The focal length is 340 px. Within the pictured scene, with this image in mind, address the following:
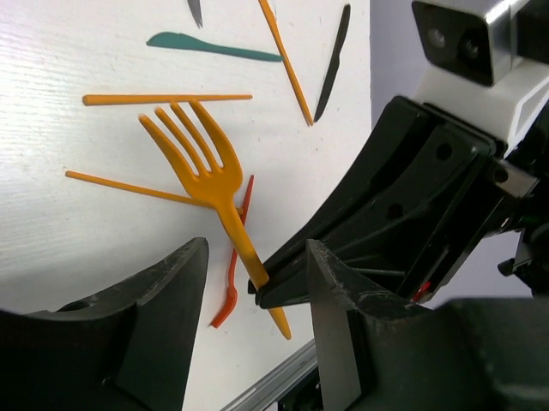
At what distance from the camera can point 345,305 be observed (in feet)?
0.252

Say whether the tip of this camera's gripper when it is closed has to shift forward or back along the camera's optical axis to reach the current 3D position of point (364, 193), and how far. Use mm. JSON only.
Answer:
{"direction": "forward", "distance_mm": 19}

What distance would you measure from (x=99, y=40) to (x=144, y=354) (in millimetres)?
271

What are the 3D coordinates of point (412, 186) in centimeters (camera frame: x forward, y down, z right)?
(15.2, -1.0, 6.5)

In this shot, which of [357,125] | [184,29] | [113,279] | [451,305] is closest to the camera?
[451,305]

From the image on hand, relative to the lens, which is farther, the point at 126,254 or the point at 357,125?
the point at 357,125

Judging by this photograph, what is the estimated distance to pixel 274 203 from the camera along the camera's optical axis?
1.438 feet

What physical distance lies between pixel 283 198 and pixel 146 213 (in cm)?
19.9

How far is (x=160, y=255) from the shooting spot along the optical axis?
31.9 centimetres

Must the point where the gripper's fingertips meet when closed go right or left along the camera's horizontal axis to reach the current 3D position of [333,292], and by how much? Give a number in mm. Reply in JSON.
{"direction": "right", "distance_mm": 22}

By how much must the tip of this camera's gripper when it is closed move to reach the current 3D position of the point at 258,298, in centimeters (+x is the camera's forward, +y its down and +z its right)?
(1.9, 2.8, 0.1)

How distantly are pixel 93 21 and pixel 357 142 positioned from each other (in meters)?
0.456

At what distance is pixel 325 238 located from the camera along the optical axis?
6.53 inches

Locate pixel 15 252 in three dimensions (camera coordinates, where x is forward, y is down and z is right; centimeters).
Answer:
(23.2, 3.0, -17.6)

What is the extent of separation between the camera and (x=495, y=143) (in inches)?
5.81

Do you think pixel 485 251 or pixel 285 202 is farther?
pixel 485 251

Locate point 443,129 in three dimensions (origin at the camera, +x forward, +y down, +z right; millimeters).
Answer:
(145, -34, 76)

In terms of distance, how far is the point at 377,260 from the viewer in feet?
0.580

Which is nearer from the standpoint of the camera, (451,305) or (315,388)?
(451,305)

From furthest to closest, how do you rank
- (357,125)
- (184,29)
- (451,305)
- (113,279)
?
(357,125) → (184,29) → (113,279) → (451,305)

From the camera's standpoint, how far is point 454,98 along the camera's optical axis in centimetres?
16.2

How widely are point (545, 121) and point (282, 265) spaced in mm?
161

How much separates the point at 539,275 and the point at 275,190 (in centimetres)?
29.1

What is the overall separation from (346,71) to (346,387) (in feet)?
1.844

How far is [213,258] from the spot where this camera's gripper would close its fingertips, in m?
0.228

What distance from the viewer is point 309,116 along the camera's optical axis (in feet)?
1.566

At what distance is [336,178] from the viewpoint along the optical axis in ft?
1.827
